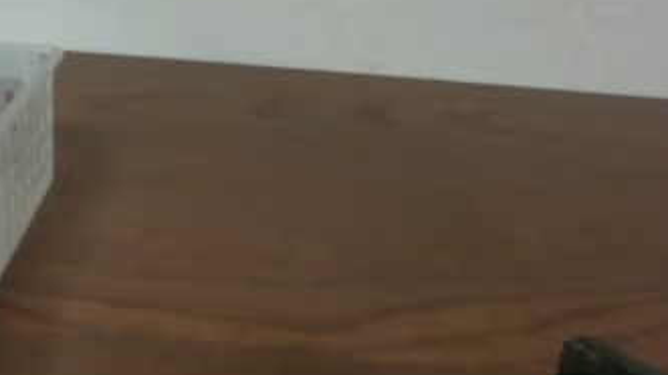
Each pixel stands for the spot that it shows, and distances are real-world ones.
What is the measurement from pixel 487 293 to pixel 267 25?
321 millimetres

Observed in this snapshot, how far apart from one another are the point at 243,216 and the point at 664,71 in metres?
0.445

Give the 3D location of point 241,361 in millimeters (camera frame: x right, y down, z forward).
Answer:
(-45, 84, 316)

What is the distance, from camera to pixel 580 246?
43.9 centimetres

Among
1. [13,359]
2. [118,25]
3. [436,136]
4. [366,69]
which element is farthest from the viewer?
[366,69]

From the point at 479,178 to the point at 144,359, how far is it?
281mm

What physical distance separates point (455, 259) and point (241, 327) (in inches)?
5.62

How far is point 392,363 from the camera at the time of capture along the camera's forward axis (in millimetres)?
332

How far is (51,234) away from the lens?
14.50 inches

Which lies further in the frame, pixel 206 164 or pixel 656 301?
pixel 206 164

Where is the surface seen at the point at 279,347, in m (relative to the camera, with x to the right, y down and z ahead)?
(-0.028, 0.079, 0.328)

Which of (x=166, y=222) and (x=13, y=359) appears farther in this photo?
(x=166, y=222)

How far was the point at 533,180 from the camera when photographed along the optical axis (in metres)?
0.499

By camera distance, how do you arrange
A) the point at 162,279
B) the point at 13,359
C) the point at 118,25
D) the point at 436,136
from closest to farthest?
the point at 13,359
the point at 162,279
the point at 436,136
the point at 118,25

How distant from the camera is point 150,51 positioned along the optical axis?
0.591 m

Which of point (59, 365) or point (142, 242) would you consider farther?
point (142, 242)

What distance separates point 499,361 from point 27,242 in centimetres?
26.3

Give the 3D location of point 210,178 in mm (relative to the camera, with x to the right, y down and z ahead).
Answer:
(-85, -6, 442)

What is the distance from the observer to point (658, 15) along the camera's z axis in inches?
24.06

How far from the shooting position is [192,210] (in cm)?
41.0

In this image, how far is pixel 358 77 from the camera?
2.017 ft

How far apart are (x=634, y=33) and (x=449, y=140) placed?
0.715 ft

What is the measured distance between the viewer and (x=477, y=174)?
1.629ft
